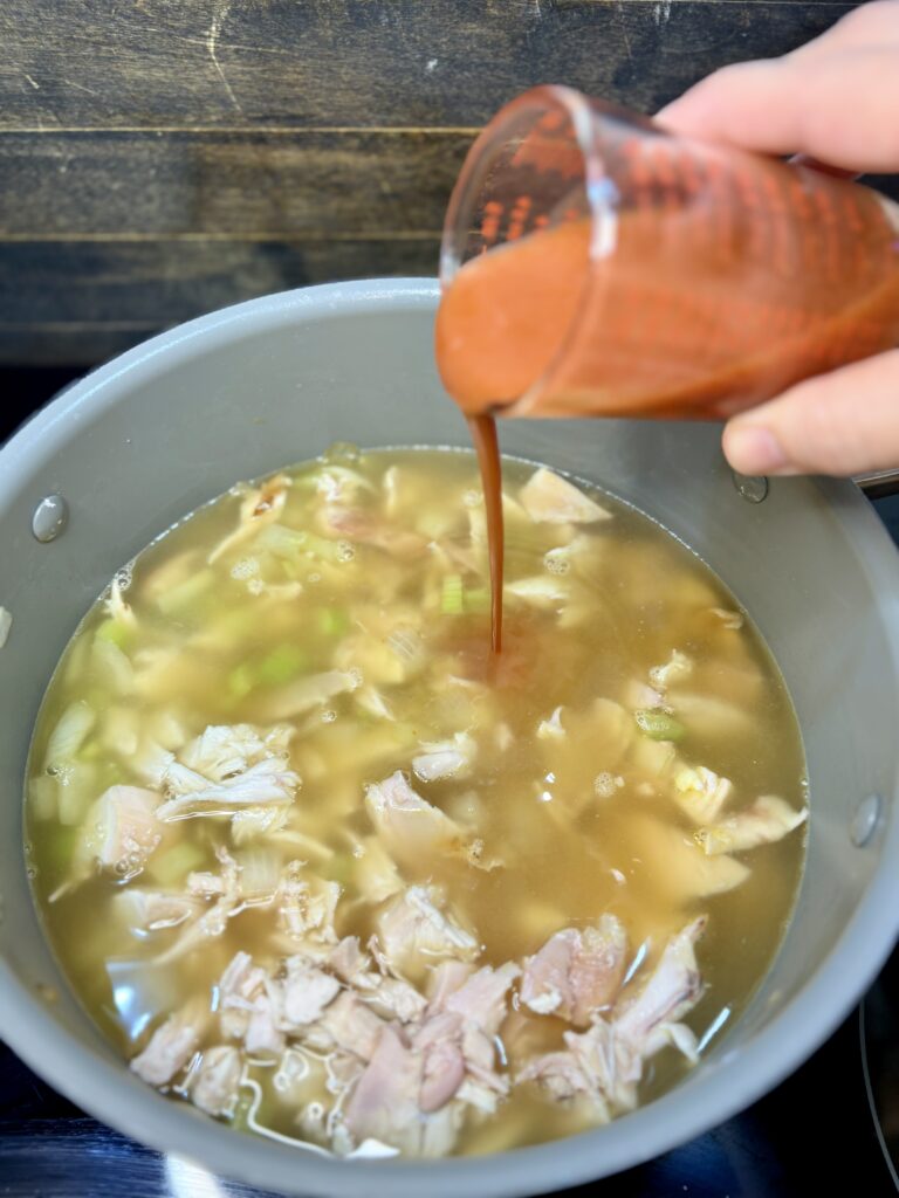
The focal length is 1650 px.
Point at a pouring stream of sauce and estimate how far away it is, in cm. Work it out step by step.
Location: (494, 514)
Opposite edges: (485, 415), (499, 651)
Span in the image = sqrt((499 - 485)^2 + (651 - 415)^2) = 236 px
Actual span: about 6.7 cm
Depth = focal length * actual span / span in the image = 1650 * 6.7 / 236 = 46.8 cm
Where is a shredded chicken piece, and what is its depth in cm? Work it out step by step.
Location: (628, 1035)
Opposite edges: (562, 1100), (704, 917)
Span in the image = sqrt((704 - 562)^2 + (1100 - 917)^2) = 232 px
Actual span: about 6.4 cm
Depth = focal length * actual span / span in the image = 1650 * 6.4 / 232 = 45.5 cm
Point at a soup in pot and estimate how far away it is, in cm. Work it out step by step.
Location: (416, 811)
Opposite edges: (27, 811), (805, 805)
Span in the image = sqrt((805 - 27)^2 + (811 - 805)^2) = 778 px
Actual span: about 23.8 cm
Depth = focal length * actual span / span in the image = 1650 * 23.8 / 778 = 50.5 cm
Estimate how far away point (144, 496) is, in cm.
54.6
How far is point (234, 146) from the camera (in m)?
0.582
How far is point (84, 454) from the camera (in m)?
0.504
